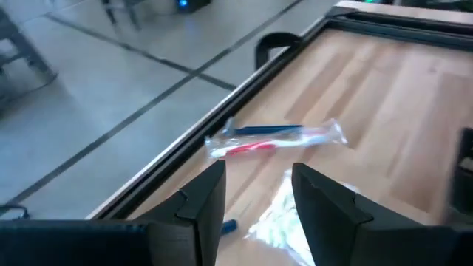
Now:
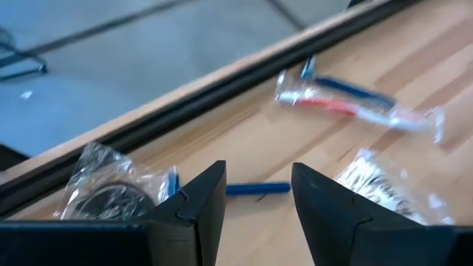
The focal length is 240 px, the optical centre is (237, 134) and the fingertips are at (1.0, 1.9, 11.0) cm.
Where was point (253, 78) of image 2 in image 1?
[186, 148]
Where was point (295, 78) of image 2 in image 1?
[221, 138]
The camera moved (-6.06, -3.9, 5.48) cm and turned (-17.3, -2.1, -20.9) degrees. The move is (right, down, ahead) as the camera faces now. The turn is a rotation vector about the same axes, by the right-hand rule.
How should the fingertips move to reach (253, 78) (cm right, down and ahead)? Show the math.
Match in image 1: (186, 148)
Lens distortion: small
Corrected for the turn = (186, 148) rotated by (17.3, 2.1, 20.9) degrees = (205, 58)
Disparity in x = 205 - 253 = -48 px
Pixels from centre = 205 - 237 = -32 px
Depth = (focal length × move right - pixels from centre × move ahead) / disparity = (240 × (-6.06) - (-32) × 5.48) / (-48) = (-1454.4 - (-175.36)) / (-48) = -1279.04 / (-48) = 26.6 cm
Right of the camera = (x - centre x) × depth / focal length = (253 - 237) × 26.6 / 240 = 1.8 cm
Down from the camera = (y - centre y) × depth / focal length = (78 - 134) × 26.6 / 240 = -6.2 cm
Offset = (right, down, depth) - fingertips = (1.8, -6.2, 26.6) - (1.0, 1.9, 11.0) = (0.8, -8.1, 15.6) cm
Would the fingertips close on that exact spot? no
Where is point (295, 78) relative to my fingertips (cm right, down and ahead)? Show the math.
Match in image 1: (221, 138)
Lens distortion: small
Corrected for the turn = (221, 138) rotated by (17.3, 2.1, 20.9) degrees = (242, 61)
Disparity in x = 242 - 295 = -53 px
Pixels from centre = 242 - 237 = 5 px
Depth = (focal length × move right - pixels from centre × move ahead) / disparity = (240 × (-6.06) - 5 × 5.48) / (-53) = (-1454.4 - 27.4) / (-53) = -1481.8 / (-53) = 28.0 cm
Right of the camera = (x - centre x) × depth / focal length = (295 - 237) × 28.0 / 240 = 6.8 cm
Down from the camera = (y - centre y) × depth / focal length = (78 - 134) × 28.0 / 240 = -6.5 cm
Offset = (right, down, depth) - fingertips = (6.8, -6.5, 28.0) - (1.0, 1.9, 11.0) = (5.8, -8.4, 17.0) cm
Would the fingertips close on that exact spot? no
